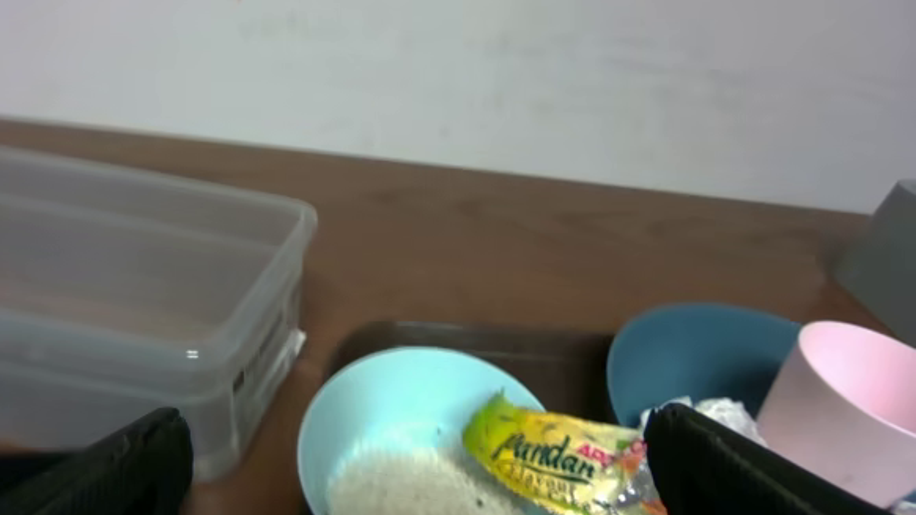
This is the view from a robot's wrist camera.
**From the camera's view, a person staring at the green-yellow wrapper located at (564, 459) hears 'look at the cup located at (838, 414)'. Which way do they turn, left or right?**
right

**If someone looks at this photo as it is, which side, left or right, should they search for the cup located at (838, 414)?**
right

